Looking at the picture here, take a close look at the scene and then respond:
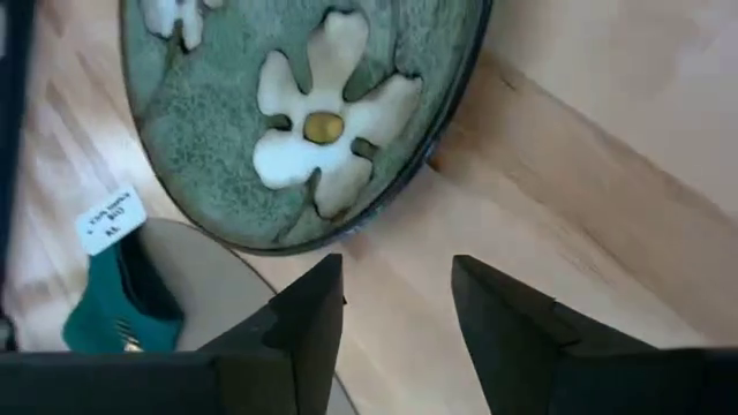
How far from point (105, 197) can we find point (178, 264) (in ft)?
0.38

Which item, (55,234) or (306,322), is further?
(55,234)

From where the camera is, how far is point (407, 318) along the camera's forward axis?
0.521ft

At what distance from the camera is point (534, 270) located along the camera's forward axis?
0.419 feet

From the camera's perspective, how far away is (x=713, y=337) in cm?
10.3

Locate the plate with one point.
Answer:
[288,115]

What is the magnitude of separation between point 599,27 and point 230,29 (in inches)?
6.36

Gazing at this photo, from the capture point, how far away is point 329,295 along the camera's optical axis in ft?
0.26

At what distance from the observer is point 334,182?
15.2 cm

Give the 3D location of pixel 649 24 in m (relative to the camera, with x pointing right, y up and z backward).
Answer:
(0.079, 0.051, -0.103)

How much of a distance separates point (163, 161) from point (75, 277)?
0.26 meters

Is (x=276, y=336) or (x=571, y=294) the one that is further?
(x=571, y=294)

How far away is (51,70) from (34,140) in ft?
0.30

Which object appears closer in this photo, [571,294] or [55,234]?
[571,294]

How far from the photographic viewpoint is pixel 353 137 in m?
0.15

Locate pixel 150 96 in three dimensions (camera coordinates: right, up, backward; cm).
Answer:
(-12.5, 6.5, -21.6)

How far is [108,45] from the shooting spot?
0.912 ft

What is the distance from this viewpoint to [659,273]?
0.11m
